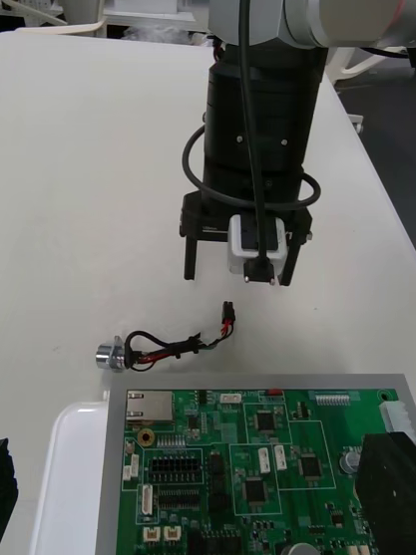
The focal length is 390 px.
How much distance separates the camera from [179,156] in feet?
2.023

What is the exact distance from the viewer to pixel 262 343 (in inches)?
17.76

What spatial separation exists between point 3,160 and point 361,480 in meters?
0.622

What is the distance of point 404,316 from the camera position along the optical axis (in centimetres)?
48.7

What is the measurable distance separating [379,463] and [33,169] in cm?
59.1

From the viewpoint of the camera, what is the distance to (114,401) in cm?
22.7

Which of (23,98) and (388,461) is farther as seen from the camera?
(23,98)

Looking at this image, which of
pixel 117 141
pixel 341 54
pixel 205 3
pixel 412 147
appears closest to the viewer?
pixel 205 3

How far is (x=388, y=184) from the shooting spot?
2.023m

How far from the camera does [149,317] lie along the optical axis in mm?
447

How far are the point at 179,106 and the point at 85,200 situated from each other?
288mm

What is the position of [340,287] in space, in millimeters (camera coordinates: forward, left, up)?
(506, -170, -13)

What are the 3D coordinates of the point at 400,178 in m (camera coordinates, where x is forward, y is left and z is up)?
(2.057, -1.008, 0.519)

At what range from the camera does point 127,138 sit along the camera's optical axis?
630mm

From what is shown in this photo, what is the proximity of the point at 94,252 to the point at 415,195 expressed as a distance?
194.6 cm

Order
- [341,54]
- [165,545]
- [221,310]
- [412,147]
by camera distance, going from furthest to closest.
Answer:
[412,147], [341,54], [221,310], [165,545]

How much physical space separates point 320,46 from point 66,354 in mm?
360

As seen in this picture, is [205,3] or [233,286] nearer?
[205,3]

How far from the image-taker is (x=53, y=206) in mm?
525

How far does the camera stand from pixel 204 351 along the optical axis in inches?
17.22

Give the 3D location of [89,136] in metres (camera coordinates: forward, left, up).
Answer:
(0.623, 0.192, 0.230)

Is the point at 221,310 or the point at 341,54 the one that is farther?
the point at 341,54

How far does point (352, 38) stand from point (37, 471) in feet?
1.394
